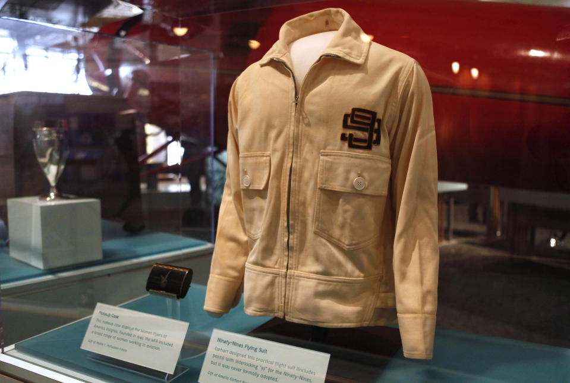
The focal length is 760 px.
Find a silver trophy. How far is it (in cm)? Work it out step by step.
Position in the image: (51, 156)
Edges: (50, 128), (53, 199)
Span in the image = √((53 - 50)² + (199 - 128)²) = 71 px
Actual span ≈ 22.0 cm
Depth = focal length × actual span / span in the image = 760 × 22.0 / 71 = 235.5 cm
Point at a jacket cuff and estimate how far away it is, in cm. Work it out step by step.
Position in the image: (417, 335)
Edges: (413, 314), (421, 358)
Span in the image = √((421 - 413)² + (358 - 314)²) = 45 px
Actual span ≈ 8.2 cm
Depth = focal length × actual span / span in the image = 760 × 8.2 / 45 = 138.5 cm
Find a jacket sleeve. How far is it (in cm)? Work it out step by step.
Position in the image: (414, 215)
Edges: (414, 60), (416, 358)
Span in the image = √((416 - 414)² + (358 - 60)²) = 298 px
Actual span ≈ 56.2 cm
Depth = focal length × actual span / span in the image = 760 × 56.2 / 298 = 143.3 cm
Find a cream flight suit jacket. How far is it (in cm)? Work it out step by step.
Position in the image: (330, 190)
Edges: (326, 11), (335, 325)
Span in the image = √((335 - 326)² + (325 - 11)²) = 314 px
Actual span ≈ 60.5 cm
Depth = focal length × actual span / span in the image = 760 × 60.5 / 314 = 146.4 cm
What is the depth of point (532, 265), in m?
1.784
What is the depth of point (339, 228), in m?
1.462
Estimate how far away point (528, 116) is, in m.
1.655
